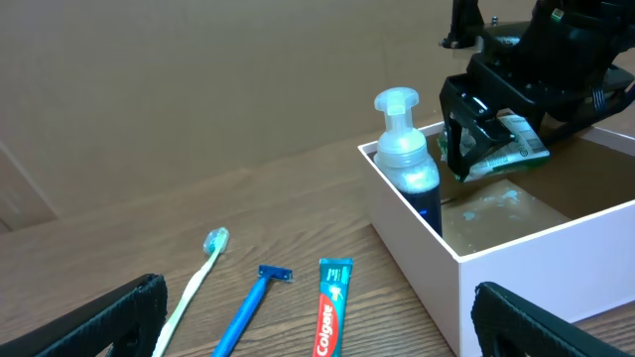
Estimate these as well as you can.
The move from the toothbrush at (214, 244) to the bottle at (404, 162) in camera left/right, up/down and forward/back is 20.4 centimetres to the right, 9.7 centimetres up and 13.9 centimetres back.
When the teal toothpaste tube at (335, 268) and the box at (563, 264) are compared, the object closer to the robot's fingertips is the box.
